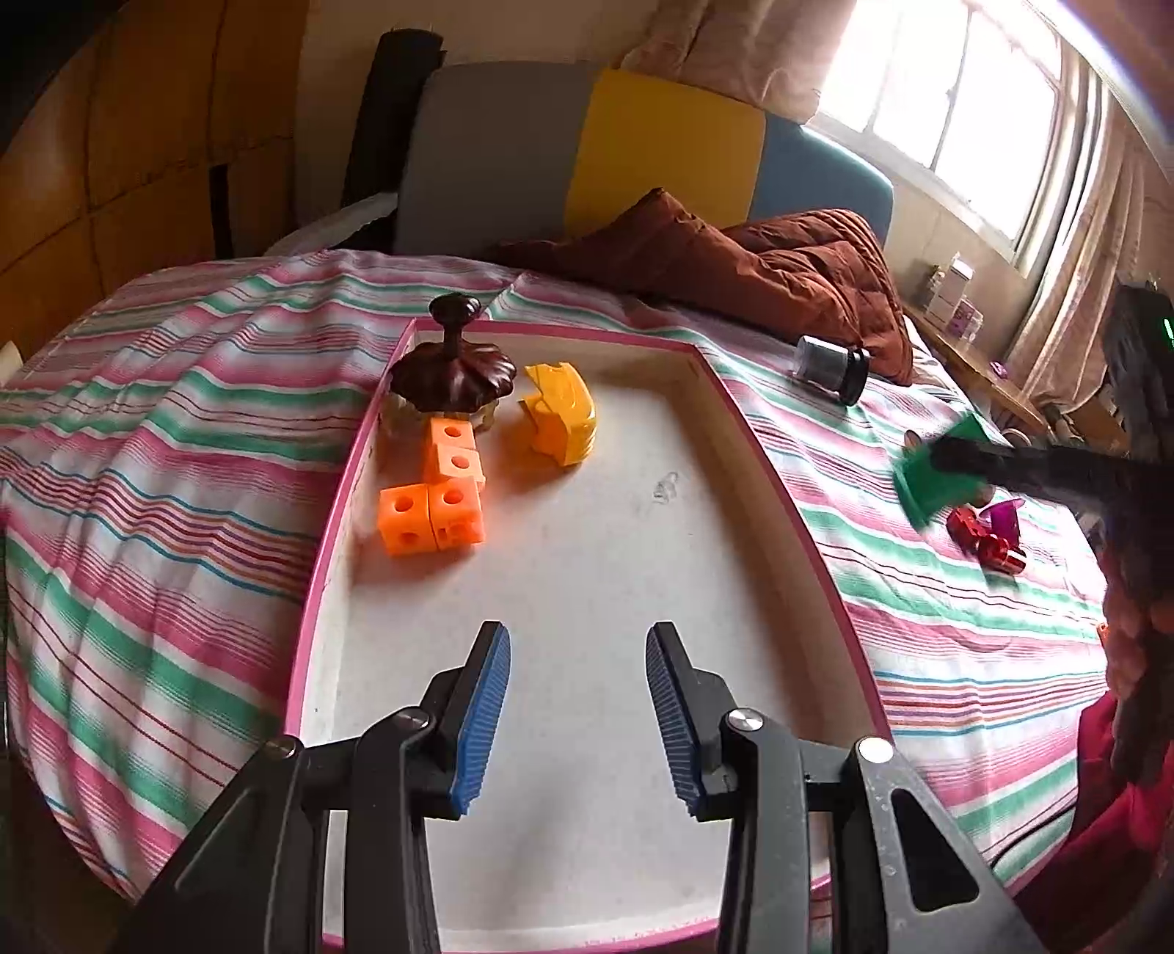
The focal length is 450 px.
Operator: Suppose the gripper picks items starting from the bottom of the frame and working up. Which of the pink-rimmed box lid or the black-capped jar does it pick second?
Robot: the black-capped jar
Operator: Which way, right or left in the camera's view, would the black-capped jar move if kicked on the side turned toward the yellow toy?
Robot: right
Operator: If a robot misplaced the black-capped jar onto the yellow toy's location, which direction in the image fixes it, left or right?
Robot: right
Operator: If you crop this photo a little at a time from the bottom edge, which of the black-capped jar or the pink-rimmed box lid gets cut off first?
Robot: the pink-rimmed box lid
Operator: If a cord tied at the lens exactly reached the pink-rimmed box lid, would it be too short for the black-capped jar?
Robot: yes
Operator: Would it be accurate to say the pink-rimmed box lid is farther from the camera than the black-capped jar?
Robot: no
